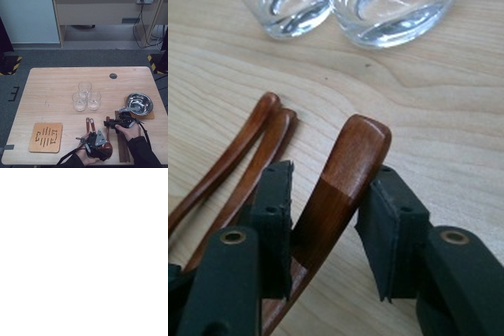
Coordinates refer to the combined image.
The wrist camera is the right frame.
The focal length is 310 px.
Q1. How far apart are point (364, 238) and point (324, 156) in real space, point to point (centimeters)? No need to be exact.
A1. Just about 7 centimeters.

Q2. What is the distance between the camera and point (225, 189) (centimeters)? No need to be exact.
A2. Its depth is about 17 centimeters.

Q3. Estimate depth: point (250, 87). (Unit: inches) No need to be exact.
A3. Point (250, 87) sits about 8 inches away.

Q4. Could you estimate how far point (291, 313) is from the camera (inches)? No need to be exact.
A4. The depth is 5 inches.

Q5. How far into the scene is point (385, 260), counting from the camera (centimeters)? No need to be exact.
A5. Roughly 8 centimeters.

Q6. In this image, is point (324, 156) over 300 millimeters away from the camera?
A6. no

